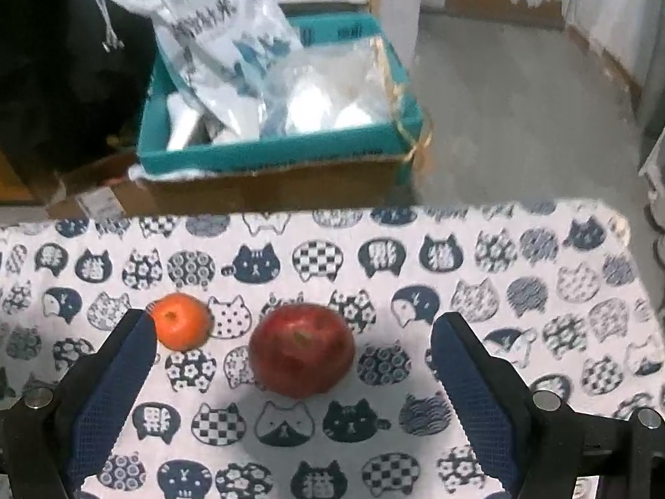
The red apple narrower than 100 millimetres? Yep
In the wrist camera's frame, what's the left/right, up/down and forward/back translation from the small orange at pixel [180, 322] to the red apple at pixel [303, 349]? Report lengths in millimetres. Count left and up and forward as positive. (-89, -7, -34)
